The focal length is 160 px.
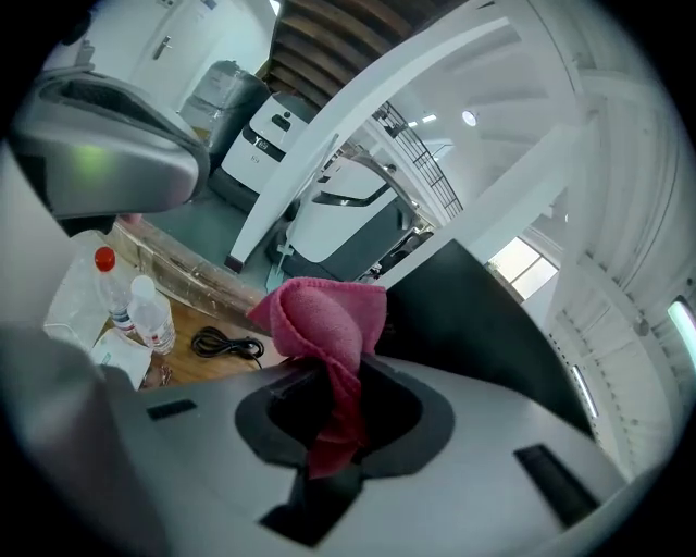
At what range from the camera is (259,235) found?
3.109 feet

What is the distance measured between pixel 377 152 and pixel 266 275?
20.451 feet

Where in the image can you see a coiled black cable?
(225, 346)

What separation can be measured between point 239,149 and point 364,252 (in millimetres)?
1362

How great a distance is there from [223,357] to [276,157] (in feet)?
4.654

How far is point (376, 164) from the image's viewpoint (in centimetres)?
91.0

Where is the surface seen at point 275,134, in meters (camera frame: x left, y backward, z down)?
(0.544, -1.003, -1.110)

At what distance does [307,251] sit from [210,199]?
101.9 cm

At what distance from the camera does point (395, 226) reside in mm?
1104

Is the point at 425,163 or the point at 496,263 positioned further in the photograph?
the point at 425,163

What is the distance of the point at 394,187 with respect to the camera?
3.128 feet

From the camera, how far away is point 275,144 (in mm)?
1046

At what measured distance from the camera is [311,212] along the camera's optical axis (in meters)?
1.057

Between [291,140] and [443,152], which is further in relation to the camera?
[443,152]

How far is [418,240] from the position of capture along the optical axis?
5.993ft

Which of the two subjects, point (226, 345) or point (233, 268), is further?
point (233, 268)

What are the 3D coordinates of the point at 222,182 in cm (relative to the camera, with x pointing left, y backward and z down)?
(106.5, -112.3, -81.1)

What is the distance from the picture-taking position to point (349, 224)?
1093 mm
